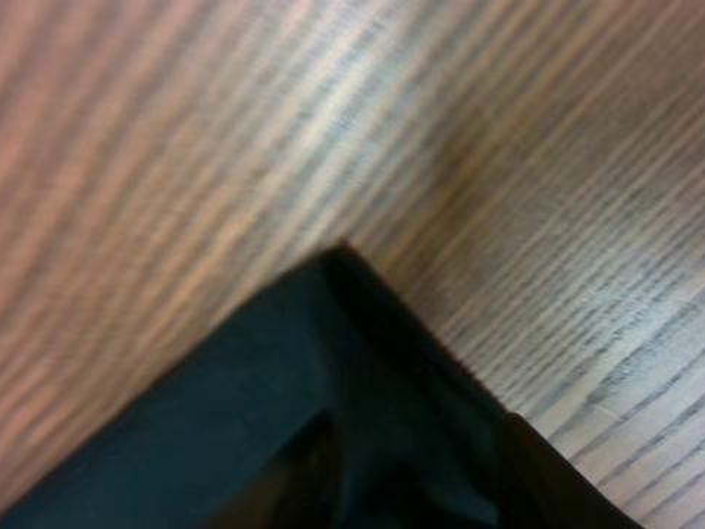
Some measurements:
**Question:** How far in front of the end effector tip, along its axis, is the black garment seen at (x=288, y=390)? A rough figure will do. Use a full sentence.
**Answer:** In the pointing direction, the distance still to close between the jaws and the black garment seen at (x=288, y=390) is 4 cm.

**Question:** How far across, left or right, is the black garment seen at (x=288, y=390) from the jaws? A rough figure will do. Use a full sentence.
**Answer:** For the fingers to line up with the black garment seen at (x=288, y=390), the hand should shift 4 cm to the left.

